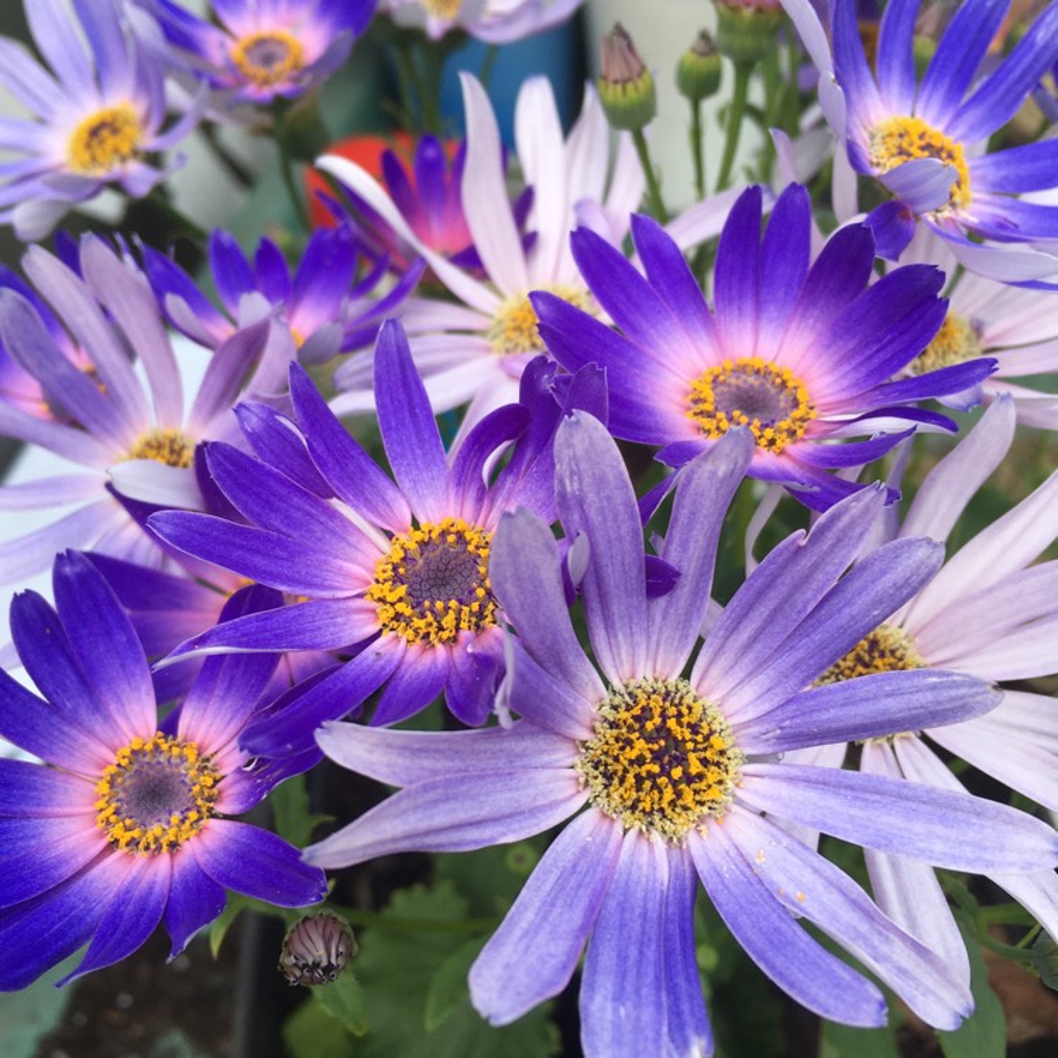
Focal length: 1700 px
what depth is the purple tipped petal at (546, 921) at 14 centimetres
Looking at this photo, what's the depth of the pericallis flower at (761, 346)? 18 centimetres
What's the depth to the pale lavender petal at (454, 816)? 14 centimetres
am i right that the green stem at (734, 122) is further from camera than the yellow pollen disc at (660, 758) yes
How much farther from the camera is the spot at (634, 83) than the spot at (120, 576)? 4 centimetres
What's the depth to the spot at (576, 478)? 14 centimetres
Need depth of the spot at (160, 600) from the camera. 17 centimetres
